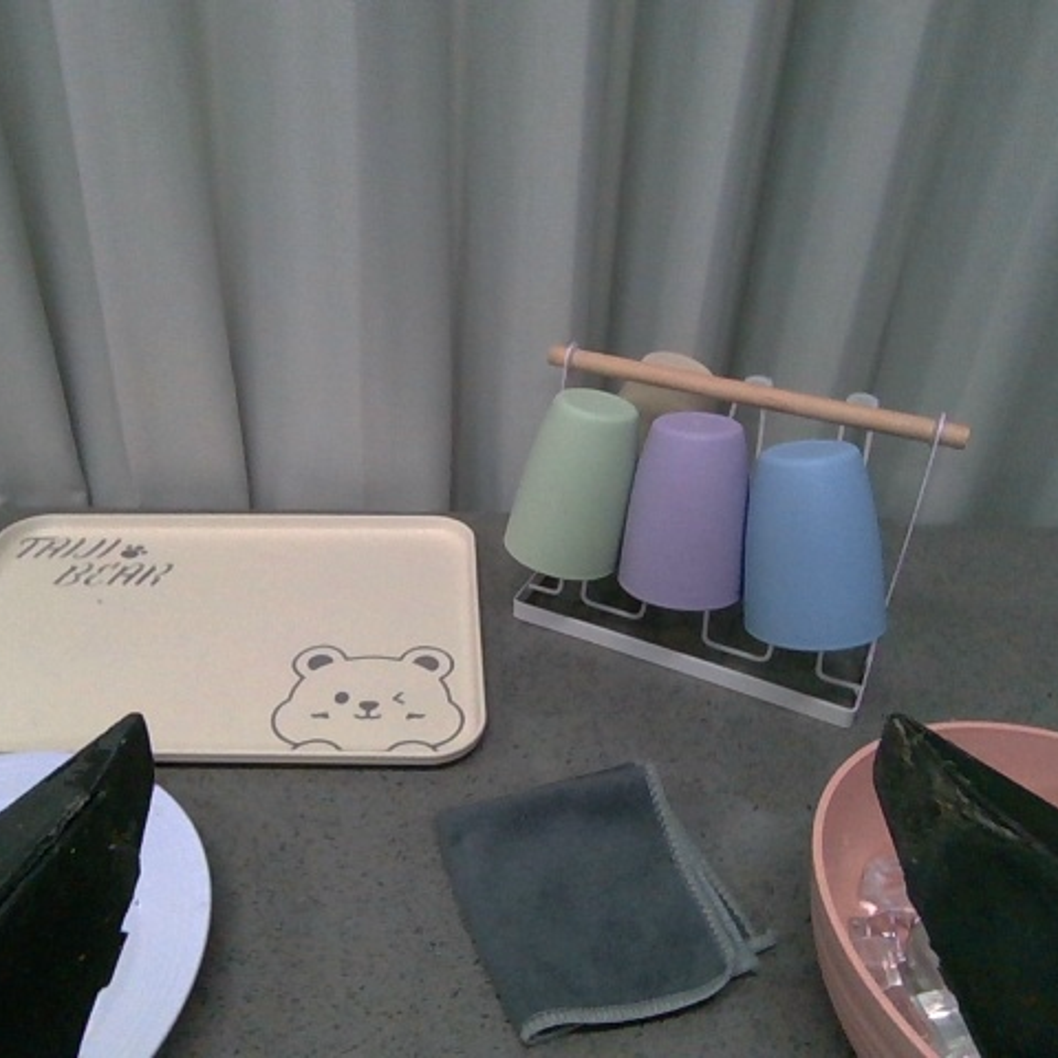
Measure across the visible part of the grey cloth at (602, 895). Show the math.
True size ≈ 12.3 cm
Edges: (472, 940), (704, 862)
Size in pixels = √((704 − 472)² + (940 − 862)²) = 245 px
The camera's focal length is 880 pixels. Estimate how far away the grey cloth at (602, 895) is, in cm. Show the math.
Distance from the camera = focal length × true size / size in pixels = 880 × 12.3 / 245 = 44.2 cm
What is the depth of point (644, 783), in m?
0.470
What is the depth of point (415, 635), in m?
0.607
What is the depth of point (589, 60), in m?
0.584
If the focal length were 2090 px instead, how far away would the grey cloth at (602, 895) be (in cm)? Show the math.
Distance from the camera = focal length × true size / size in pixels = 2090 × 12.3 / 245 = 104.9 cm
